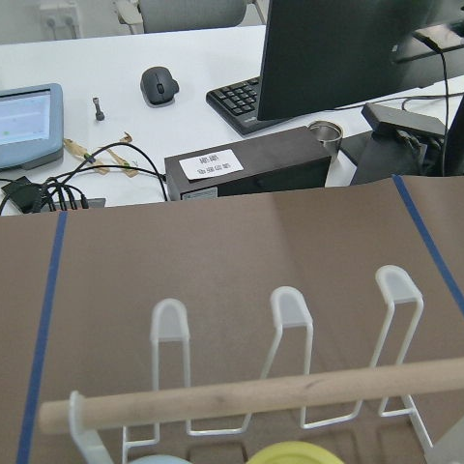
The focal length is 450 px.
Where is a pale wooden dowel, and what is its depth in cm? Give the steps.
Location: (279, 393)
Endpoints: (292, 377), (295, 407)
Span in the image = sqrt((295 - 292)**2 + (407 - 377)**2) = 30 px
Real span ~ 1.3 cm
Distance from the camera = focal length * real span / span in the image = 450 * 1.3 / 30 = 19.5 cm
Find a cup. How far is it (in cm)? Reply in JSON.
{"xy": [329, 134], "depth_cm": 70.7}
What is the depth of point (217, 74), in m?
0.93
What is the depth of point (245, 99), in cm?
83.1
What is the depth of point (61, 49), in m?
1.03
